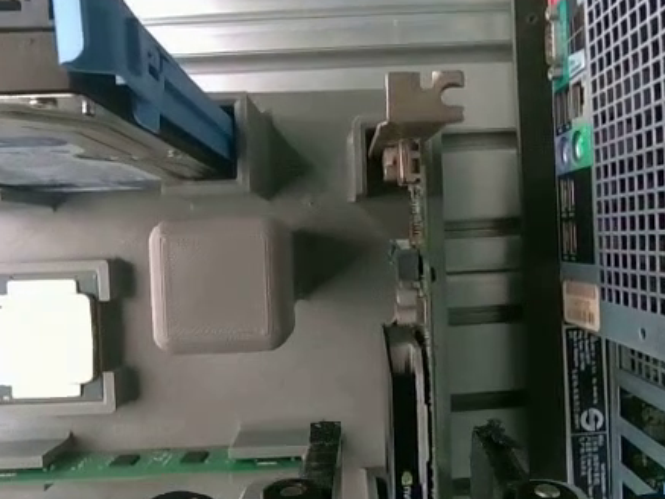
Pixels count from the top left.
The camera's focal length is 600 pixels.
Find the real distance, not the image one, between the raised gray block at column 219, row 286 and the gpu at column 408, row 495. Roughly is fine. Spell it out.
Answer: Eleven centimetres
Find the real distance, not the image one, between the surface at column 259, row 5 and the surface at column 28, row 432. Roughly is fine. Spell it out.
Answer: Twenty-two centimetres
Find the real distance, not the image one, between the surface at column 493, row 308 and the surface at column 184, row 308. Roughly is fine. Spell it out.
Answer: Eighteen centimetres
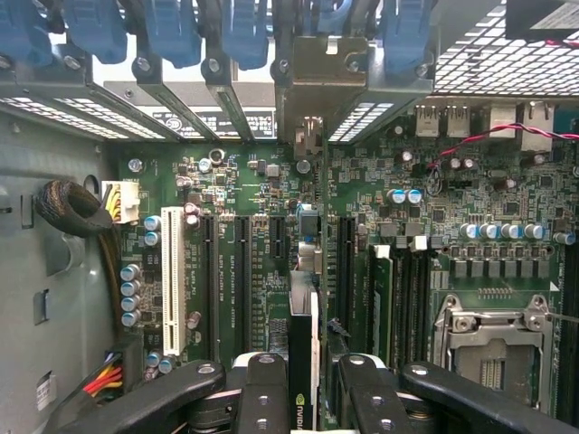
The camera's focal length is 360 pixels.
Find the real distance, not the image one, between the motherboard at column 236, row 181 and the gpu at column 300, row 383. Roughly is fine. Spell it out.
Answer: Thirteen centimetres
Find the real distance, not the image one, between the metal processor socket at column 492, row 340 and the surface at column 409, row 332. Roughly is fine. Spell it out.
Answer: Five centimetres
Find the real distance, not the image one, between the surface at column 400, row 211 and the surface at column 362, row 369. Roughly is fine. Spell it out.
Answer: Thirteen centimetres
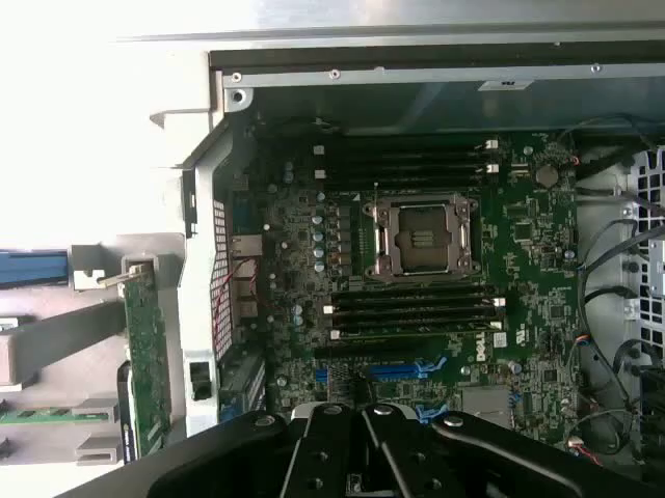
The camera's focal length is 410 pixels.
Find the real distance, not the image one, between the CPU socket at column 421, row 239 and the gpu at column 147, row 357. Roughly is fine. Spell it out.
Answer: Twenty-four centimetres
Find the real distance, not the image one, between the surface at column 149, row 309 and the motherboard at column 520, row 260. Roughly is fine. Spell it out.
Answer: Thirty-two centimetres
Find the real distance, not the image one, between the surface at column 310, row 381 and the surface at column 29, row 330. Roughly is fine. Spell it out.
Answer: Twenty-one centimetres
